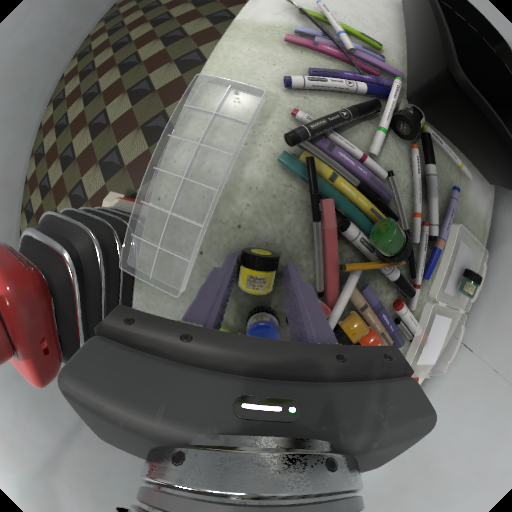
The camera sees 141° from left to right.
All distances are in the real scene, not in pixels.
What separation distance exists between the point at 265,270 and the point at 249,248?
0.108ft

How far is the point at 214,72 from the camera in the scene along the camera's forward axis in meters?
0.175

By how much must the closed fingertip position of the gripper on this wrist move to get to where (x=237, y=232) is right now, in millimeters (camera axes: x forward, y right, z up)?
(4, -24, 37)

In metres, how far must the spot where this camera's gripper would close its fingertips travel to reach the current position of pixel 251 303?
0.046

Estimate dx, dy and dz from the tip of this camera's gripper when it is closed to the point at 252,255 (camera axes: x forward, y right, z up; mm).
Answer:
(-27, -8, 13)

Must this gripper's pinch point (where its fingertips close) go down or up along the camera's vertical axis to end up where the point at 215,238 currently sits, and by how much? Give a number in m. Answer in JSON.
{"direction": "up", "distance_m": 0.031}

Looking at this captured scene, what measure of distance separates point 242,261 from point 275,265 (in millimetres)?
30

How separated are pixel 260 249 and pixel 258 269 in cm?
3.2

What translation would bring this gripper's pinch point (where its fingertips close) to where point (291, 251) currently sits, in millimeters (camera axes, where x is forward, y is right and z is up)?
(7, 32, 17)

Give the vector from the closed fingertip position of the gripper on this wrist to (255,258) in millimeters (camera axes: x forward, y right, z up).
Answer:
(-27, -5, 10)

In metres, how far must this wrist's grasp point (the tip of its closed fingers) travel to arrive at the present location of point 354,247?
0.107

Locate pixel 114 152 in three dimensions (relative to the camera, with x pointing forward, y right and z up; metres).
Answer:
(0.893, -0.806, 0.589)

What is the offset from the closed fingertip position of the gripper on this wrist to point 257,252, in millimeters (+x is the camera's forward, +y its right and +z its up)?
(-16, -3, 16)

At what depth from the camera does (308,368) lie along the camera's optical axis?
0.063 m

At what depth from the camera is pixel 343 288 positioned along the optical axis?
208 mm

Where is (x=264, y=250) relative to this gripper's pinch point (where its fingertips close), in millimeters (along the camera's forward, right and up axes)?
(-3, 4, 18)

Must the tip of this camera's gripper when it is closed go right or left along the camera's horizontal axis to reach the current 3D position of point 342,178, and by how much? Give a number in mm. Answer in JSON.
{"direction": "right", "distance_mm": 83}

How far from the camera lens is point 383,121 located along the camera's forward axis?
168 millimetres

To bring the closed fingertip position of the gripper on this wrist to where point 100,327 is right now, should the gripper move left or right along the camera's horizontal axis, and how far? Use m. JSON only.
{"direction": "left", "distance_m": 0.062}

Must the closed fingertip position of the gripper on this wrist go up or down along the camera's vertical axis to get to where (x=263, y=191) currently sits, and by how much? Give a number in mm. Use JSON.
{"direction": "up", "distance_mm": 78}
